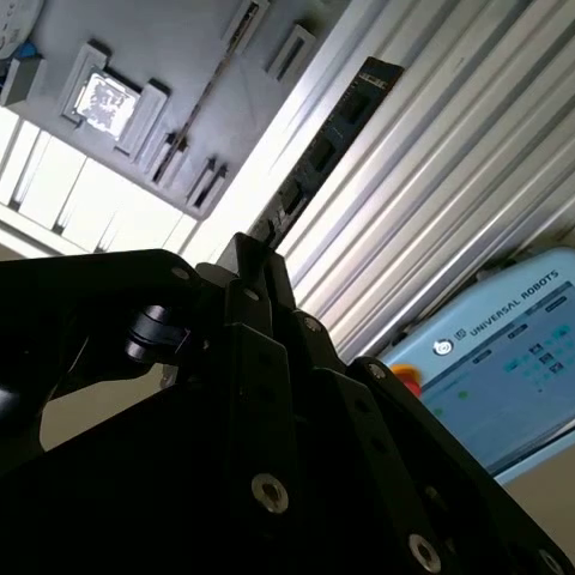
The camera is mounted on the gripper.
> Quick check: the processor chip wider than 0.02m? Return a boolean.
True
